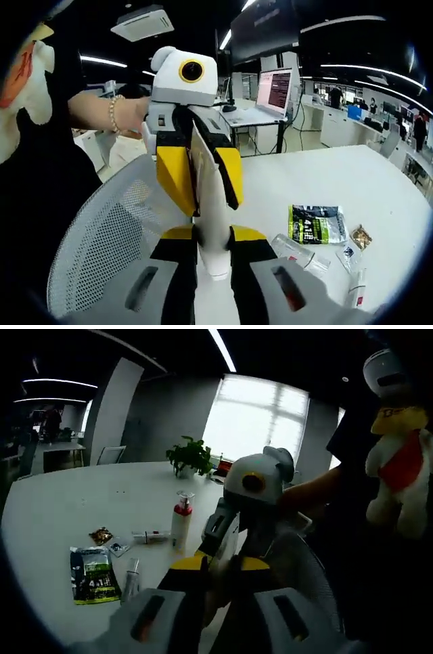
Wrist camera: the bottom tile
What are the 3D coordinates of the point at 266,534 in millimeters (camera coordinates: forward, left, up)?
(165, -58, -54)

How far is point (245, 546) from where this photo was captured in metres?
0.161

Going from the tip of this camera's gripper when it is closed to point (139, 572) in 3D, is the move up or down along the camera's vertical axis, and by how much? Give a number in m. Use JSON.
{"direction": "down", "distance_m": 0.132}

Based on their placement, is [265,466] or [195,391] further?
[195,391]

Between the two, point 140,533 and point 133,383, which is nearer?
point 140,533

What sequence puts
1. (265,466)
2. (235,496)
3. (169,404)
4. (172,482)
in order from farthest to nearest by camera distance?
(169,404) → (172,482) → (235,496) → (265,466)

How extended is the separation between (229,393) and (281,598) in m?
3.050

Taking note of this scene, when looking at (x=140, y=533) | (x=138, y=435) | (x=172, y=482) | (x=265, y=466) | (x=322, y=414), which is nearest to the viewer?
(x=265, y=466)

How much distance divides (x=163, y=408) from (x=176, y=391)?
0.505 metres

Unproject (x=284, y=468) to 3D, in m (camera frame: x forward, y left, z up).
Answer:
(0.160, -0.077, 0.027)

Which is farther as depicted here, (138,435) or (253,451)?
(138,435)

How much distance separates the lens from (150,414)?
9.103ft

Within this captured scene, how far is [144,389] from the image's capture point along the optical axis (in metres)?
2.732

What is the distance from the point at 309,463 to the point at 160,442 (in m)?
3.020

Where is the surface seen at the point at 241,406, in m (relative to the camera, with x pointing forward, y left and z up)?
(2.362, -0.404, 1.605)

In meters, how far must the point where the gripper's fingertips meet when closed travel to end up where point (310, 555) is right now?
0.217

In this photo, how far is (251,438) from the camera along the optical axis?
2.439m

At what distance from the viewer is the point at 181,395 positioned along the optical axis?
8.330 feet

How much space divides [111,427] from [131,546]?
2.954m

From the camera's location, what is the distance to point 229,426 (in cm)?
249.8

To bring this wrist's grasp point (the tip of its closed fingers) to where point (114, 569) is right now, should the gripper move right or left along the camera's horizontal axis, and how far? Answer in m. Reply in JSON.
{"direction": "left", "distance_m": 0.229}

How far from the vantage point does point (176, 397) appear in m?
2.571

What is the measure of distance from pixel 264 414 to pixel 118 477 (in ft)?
8.204

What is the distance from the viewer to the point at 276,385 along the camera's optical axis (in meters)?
2.074

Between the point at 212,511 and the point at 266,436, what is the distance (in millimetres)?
2177

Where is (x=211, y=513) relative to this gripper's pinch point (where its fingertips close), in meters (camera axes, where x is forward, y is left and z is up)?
(0.528, 0.037, -0.053)

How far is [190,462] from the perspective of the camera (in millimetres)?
1048
